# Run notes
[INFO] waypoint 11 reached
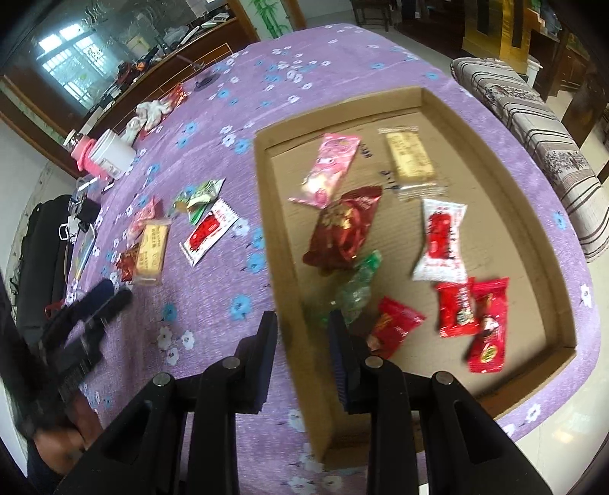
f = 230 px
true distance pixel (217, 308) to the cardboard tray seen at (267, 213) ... 10.2 centimetres
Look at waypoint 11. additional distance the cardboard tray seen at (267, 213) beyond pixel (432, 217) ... 3.5 centimetres
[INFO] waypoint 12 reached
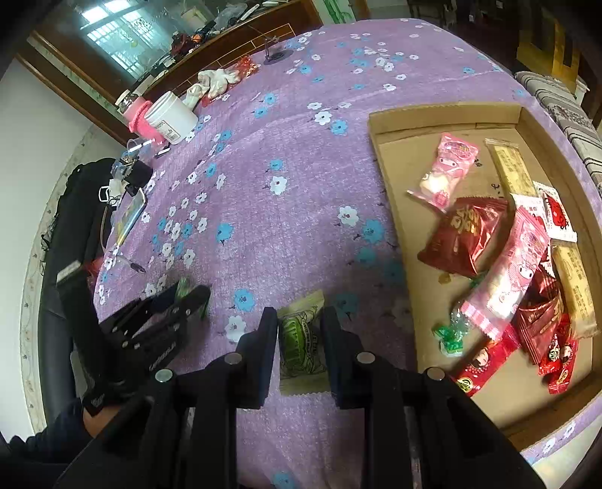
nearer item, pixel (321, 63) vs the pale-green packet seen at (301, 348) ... The pale-green packet seen at (301, 348)
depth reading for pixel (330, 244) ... 20.6 centimetres
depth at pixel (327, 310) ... 11.4 centimetres
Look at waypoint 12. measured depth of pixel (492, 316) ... 10.6 centimetres
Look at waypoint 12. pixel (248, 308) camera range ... 21.4 centimetres
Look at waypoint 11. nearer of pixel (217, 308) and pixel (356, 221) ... Pixel (356, 221)
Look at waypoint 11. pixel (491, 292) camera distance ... 12.5 centimetres
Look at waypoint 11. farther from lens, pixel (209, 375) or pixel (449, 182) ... Pixel (449, 182)
